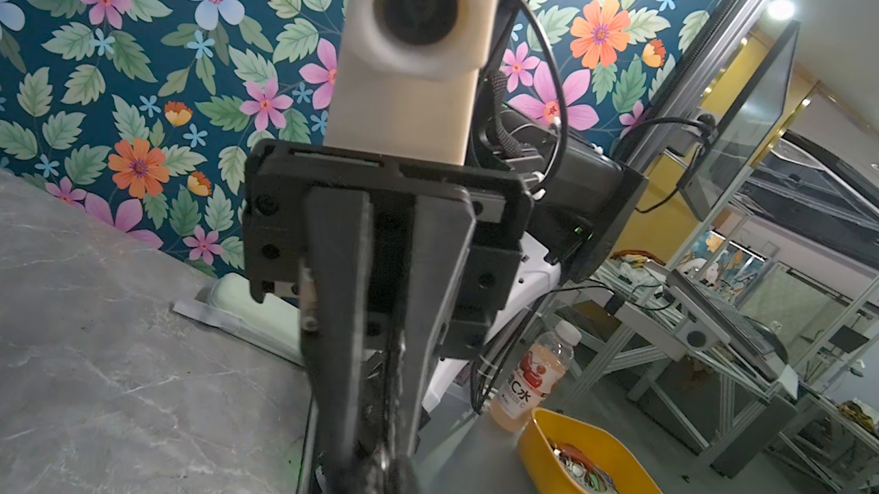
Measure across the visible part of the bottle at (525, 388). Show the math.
Real size: about 20.0 cm
Opposite edges: (498, 424), (573, 326)
Apparent size = sqrt((573 - 498)^2 + (424 - 326)^2) = 123 px
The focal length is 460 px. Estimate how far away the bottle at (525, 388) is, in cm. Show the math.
Distance = focal length * real size / apparent size = 460 * 20.0 / 123 = 74.8 cm
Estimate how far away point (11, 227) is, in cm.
55.0
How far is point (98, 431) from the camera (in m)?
0.410
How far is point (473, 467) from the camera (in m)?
0.651
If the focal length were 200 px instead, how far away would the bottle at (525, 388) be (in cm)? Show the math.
Distance = focal length * real size / apparent size = 200 * 20.0 / 123 = 32.5 cm
